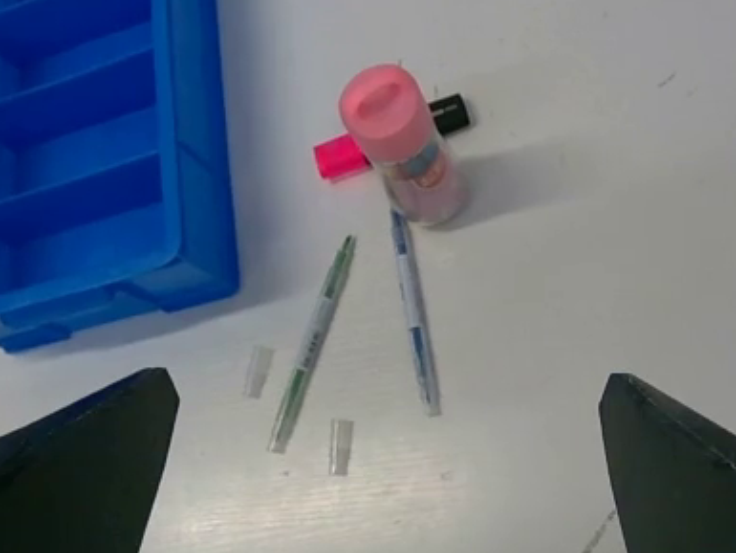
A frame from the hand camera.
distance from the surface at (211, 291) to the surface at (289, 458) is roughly 12.0 centimeters
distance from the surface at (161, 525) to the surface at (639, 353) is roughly 31.0 centimeters
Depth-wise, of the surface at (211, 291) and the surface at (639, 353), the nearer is the surface at (639, 353).
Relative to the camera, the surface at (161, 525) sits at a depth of 47.5 centimeters.
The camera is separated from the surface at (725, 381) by 39.4 centimeters.
